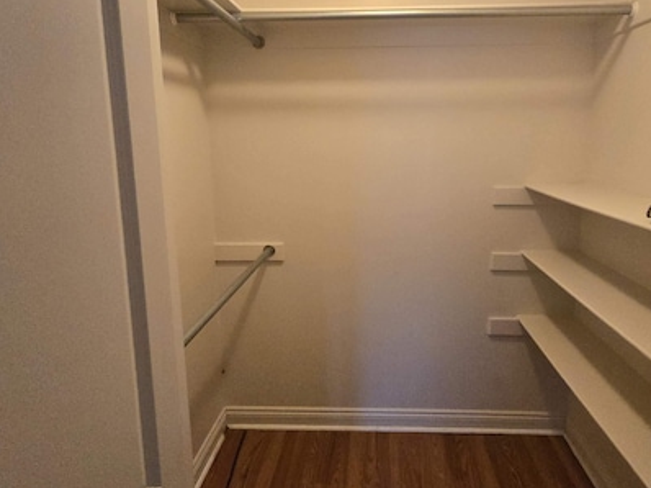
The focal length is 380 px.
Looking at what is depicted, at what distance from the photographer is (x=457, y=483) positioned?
1726mm

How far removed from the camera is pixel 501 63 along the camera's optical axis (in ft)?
5.19

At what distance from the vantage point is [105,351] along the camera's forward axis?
21.9 inches

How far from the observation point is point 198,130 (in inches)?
68.8

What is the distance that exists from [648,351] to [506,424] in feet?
3.93

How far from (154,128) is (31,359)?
361 mm

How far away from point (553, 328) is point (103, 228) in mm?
1871

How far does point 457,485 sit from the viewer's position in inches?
67.6

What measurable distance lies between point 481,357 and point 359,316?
0.65 metres

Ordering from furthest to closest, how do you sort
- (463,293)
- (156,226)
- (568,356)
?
(463,293) → (568,356) → (156,226)

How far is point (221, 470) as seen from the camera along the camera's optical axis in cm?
194

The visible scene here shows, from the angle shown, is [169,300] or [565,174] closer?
[169,300]

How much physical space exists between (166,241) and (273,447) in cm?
168

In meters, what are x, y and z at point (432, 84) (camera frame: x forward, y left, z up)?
(1.65, -0.50, 0.74)

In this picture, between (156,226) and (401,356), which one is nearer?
(156,226)

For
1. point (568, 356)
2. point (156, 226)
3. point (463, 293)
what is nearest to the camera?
point (156, 226)

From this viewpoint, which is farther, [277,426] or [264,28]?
[277,426]

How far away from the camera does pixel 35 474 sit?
0.45 m

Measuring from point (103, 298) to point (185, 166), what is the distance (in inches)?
47.1

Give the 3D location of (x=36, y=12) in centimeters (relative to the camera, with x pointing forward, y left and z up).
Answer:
(41, 30, 25)

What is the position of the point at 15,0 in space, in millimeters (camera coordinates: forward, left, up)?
(391, 302, 242)

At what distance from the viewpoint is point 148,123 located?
613mm

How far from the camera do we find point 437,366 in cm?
197
